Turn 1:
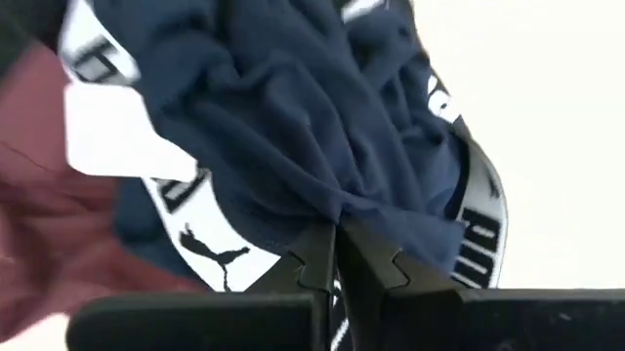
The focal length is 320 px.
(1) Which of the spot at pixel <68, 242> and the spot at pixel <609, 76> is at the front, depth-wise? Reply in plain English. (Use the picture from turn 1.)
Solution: The spot at pixel <68, 242> is closer.
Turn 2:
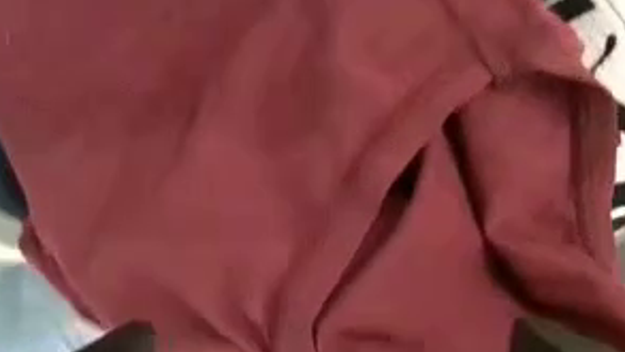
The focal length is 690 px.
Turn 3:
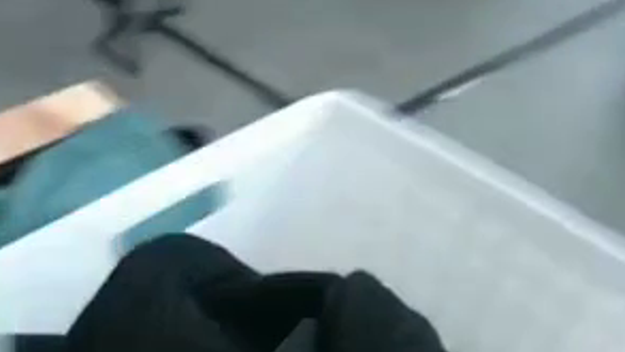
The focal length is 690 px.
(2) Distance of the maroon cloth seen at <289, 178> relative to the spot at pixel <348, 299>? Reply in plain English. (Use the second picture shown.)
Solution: About 0.025 m apart.
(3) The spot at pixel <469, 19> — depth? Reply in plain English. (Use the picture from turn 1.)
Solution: It's about 0.195 m away.
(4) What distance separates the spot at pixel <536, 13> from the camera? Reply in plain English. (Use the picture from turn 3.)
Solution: Estimated at 3.081 m.
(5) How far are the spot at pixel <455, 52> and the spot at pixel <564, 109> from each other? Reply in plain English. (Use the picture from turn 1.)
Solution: My estimate is 0.084 m.
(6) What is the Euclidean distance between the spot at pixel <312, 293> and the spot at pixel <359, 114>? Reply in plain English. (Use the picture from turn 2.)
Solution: My estimate is 0.033 m.
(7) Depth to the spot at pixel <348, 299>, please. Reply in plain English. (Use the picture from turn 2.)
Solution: It's roughly 0.122 m from the lens.
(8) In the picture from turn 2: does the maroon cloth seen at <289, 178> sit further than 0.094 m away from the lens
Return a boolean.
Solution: True
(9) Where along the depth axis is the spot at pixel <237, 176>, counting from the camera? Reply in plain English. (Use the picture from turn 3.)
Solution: Somewhere near 0.449 m.
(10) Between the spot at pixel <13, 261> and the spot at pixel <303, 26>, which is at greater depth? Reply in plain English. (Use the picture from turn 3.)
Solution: The spot at pixel <303, 26>, it's more distant.
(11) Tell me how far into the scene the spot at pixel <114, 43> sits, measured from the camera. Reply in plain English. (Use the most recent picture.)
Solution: Approximately 2.676 m.
